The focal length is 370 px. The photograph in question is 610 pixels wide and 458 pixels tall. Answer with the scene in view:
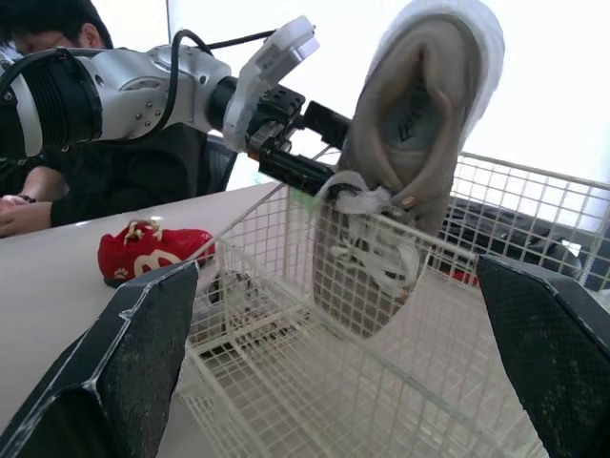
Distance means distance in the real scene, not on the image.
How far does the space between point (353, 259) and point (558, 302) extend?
0.19m

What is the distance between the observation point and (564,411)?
6.5 centimetres

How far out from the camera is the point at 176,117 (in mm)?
302

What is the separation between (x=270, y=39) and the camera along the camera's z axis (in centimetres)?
24.9

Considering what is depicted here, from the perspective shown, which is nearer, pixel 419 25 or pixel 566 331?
pixel 566 331

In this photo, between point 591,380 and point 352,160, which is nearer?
point 591,380

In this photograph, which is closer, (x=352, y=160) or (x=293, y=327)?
(x=352, y=160)

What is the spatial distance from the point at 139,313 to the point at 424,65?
18.4cm

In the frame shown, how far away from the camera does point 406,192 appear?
0.733 feet

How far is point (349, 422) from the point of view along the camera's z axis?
1.007ft

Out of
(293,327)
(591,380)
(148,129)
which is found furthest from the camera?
(293,327)

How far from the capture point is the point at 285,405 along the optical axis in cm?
32.1

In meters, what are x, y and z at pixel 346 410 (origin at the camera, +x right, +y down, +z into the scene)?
(0.035, 0.154, 0.318)

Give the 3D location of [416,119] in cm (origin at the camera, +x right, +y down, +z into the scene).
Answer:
(6.4, -6.3, 21.3)

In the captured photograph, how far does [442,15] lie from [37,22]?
95.9 cm

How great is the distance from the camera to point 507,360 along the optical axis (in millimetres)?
84

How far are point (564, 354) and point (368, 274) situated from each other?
18.9 centimetres

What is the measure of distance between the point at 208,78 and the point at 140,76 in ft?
0.17

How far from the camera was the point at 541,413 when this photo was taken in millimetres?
72

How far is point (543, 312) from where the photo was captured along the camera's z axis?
0.236 ft

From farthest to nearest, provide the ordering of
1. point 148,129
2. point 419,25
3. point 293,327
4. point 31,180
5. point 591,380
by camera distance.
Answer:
point 31,180
point 293,327
point 148,129
point 419,25
point 591,380

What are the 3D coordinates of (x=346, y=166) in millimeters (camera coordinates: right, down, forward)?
(27, -42, 245)

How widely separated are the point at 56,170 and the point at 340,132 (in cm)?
85.5
